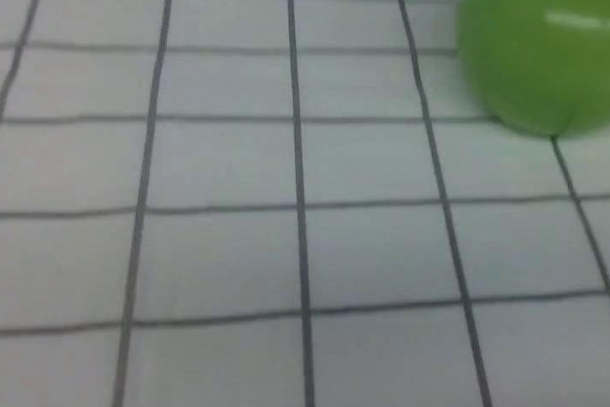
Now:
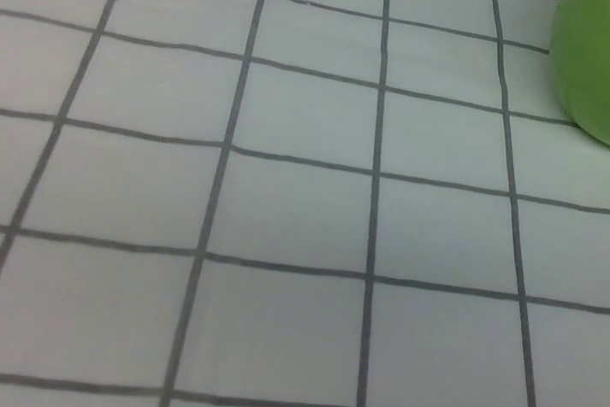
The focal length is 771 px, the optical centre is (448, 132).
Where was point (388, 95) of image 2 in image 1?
[305, 126]
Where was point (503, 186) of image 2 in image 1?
[433, 194]
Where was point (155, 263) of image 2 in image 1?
[80, 341]
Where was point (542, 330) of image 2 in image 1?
[492, 329]
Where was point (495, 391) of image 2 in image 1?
[449, 400]
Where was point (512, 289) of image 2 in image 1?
[454, 294]
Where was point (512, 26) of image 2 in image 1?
[423, 34]
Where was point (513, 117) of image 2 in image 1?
[436, 124]
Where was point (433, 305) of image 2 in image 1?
[375, 327]
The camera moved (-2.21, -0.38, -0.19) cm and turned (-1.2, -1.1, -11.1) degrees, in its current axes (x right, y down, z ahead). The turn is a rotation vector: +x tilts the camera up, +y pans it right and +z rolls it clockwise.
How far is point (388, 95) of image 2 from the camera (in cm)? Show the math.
In image 1: (305, 126)
Lens distortion: small
With the camera's turn undone = (305, 126) rotated by (1.2, 1.1, 11.1) degrees = (325, 84)
Parallax in x = 325 - 388 = -63 px
Pixels from centre = 325 - 448 = -123 px
Depth = (focal length * move right - pixels from centre * move ahead) / parallax = (771 * (-2.21) - (-123) * (-0.19)) / (-63) = (-1703.91 - 23.37) / (-63) = -1727.28 / (-63) = 27.4 cm
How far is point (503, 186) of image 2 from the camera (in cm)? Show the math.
In image 1: (433, 194)
Lens distortion: small
With the camera's turn undone = (433, 194) rotated by (1.2, 1.1, 11.1) degrees = (438, 175)
Parallax in x = 438 - 503 = -65 px
Pixels from centre = 438 - 448 = -10 px
Depth = (focal length * move right - pixels from centre * move ahead) / parallax = (771 * (-2.21) - (-10) * (-0.19)) / (-65) = (-1703.91 - 1.9) / (-65) = -1705.81 / (-65) = 26.2 cm
